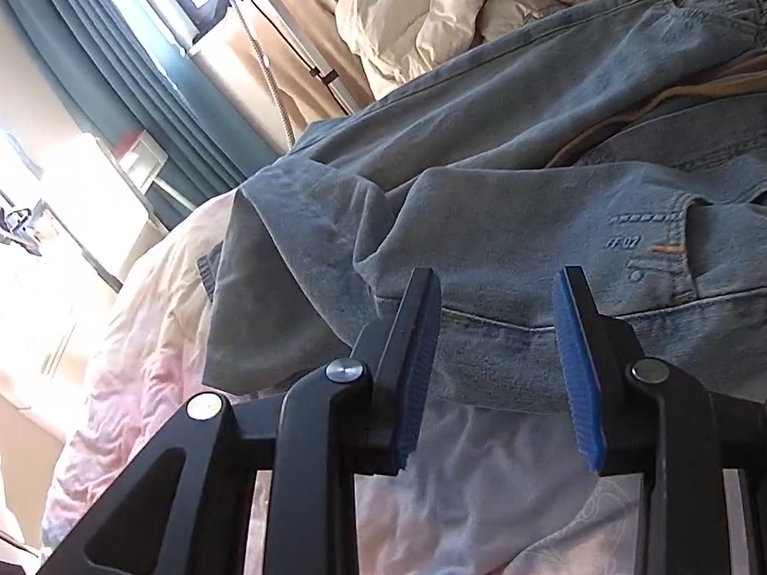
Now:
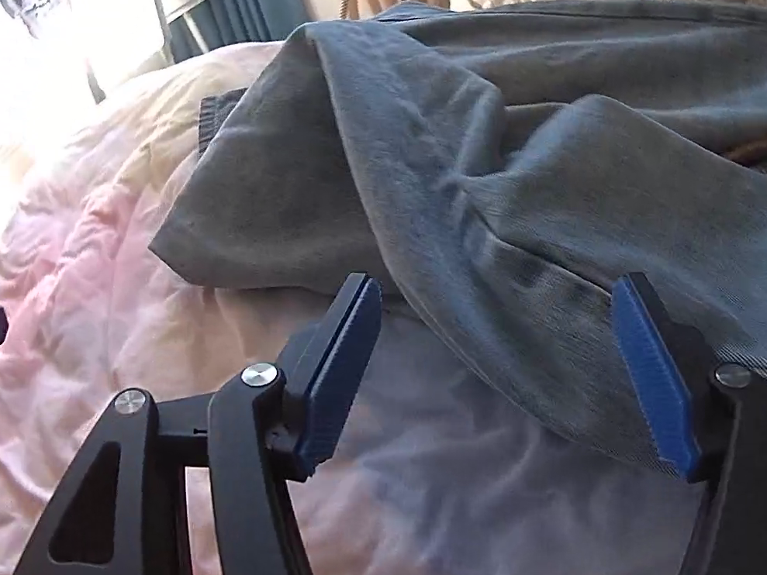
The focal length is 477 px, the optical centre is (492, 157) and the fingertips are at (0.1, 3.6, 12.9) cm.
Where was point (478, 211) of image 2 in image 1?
[367, 283]
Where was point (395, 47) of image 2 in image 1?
[306, 177]
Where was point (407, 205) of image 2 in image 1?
[333, 293]
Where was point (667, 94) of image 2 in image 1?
[511, 124]
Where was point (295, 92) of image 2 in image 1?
[252, 239]
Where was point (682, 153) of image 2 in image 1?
[499, 184]
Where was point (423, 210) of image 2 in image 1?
[345, 291]
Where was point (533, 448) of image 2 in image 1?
[471, 420]
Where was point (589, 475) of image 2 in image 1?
[511, 426]
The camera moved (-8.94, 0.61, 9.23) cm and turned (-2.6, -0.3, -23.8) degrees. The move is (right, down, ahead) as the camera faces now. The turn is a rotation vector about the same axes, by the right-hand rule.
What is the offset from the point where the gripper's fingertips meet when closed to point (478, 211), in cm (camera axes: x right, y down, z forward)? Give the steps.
Match in image 1: (367, 283)
Lens distortion: too large to triangulate
Depth by eye ≈ 19.2 cm
Right of the camera = (x − centre x) × depth ÷ focal length = (478 − 492) × 19.2 ÷ 477 = -0.6 cm
Down from the camera = (y − centre y) × depth ÷ focal length = (211 − 157) × 19.2 ÷ 477 = 2.2 cm
From the fingertips = (right, down, depth) − fingertips = (-0.6, 2.2, 19.2) − (0.1, 3.6, 12.9) = (-0.7, -1.4, 6.3) cm
Between the fingers? no
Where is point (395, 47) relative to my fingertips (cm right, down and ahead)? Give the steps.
Match in image 1: (306, 177)
Lens distortion: too large to triangulate
Depth by eye ≈ 31.0 cm
Right of the camera ≈ -6.5 cm
Down from the camera ≈ -7.4 cm
From the fingertips = (right, down, depth) − fingertips = (-6.5, -7.4, 31.0) − (0.1, 3.6, 12.9) = (-6.6, -11.0, 18.1) cm
Between the fingers? no
